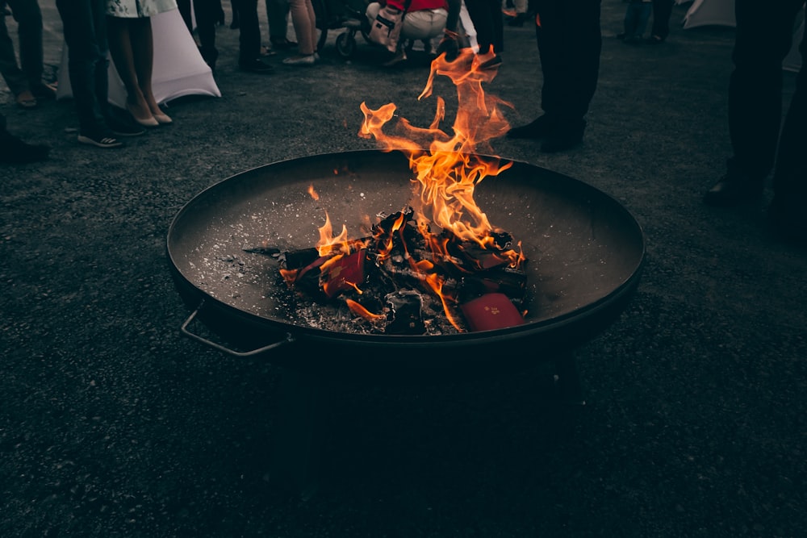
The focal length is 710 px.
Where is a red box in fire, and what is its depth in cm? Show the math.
Position in the image: (491, 313)
Opposite edges: (460, 309), (520, 314)
Size in the image = √((520 - 460)² + (314 - 309)²) = 60 px
True size ≈ 9.6 cm
Distance from the camera = focal length · true size / size in the image = 710 · 9.6 / 60 = 113.6 cm
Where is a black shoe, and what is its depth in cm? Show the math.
Position in the image: (733, 191)
Opposite edges: (704, 198), (763, 185)
Size in the image = √((763 - 704)² + (198 - 185)²) = 60 px
True size ≈ 16.7 cm
Distance from the camera = focal length · true size / size in the image = 710 · 16.7 / 60 = 197.6 cm
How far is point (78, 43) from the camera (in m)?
2.11
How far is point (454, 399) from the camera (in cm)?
128.4
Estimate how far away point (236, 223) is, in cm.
128.5
